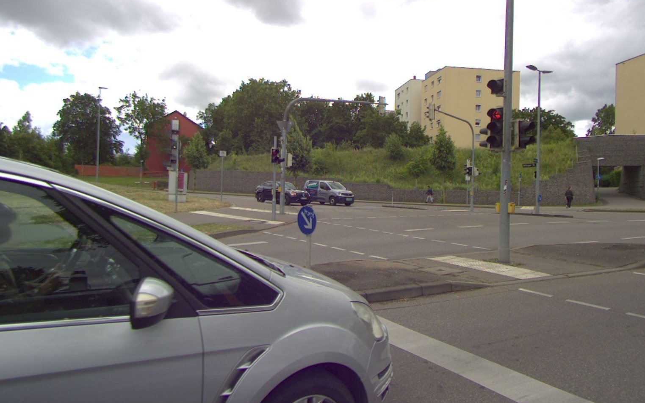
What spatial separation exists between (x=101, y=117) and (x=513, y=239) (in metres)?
80.4

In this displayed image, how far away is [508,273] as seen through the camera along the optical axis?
7610 millimetres

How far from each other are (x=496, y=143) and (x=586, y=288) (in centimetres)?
324

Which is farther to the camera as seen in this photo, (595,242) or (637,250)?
(595,242)

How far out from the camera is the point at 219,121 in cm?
7767

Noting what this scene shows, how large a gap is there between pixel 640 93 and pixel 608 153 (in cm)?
2867

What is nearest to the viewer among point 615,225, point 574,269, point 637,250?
point 574,269

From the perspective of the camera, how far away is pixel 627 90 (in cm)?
6649

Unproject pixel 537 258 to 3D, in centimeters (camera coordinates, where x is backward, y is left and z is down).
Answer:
(-943, -464, 118)

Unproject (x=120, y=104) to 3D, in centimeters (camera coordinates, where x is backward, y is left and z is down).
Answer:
(-7123, 3595, -1652)

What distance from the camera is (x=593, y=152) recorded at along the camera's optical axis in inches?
1766

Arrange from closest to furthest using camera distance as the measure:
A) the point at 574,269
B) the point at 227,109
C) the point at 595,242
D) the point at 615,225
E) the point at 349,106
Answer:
1. the point at 574,269
2. the point at 595,242
3. the point at 615,225
4. the point at 227,109
5. the point at 349,106

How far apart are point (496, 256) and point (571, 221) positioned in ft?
39.8

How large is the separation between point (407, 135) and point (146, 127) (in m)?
43.4

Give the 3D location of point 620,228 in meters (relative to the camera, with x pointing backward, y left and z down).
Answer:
(-16.38, -11.05, 0.96)

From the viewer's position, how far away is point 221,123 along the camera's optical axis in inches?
3000

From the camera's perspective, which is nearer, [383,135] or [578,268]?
[578,268]

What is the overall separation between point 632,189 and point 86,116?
265 feet

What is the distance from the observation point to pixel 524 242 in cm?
1116

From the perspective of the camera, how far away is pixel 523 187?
39.6 metres

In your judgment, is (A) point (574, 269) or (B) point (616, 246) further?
(B) point (616, 246)

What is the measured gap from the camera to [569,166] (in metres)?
39.6

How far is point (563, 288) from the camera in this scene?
265 inches
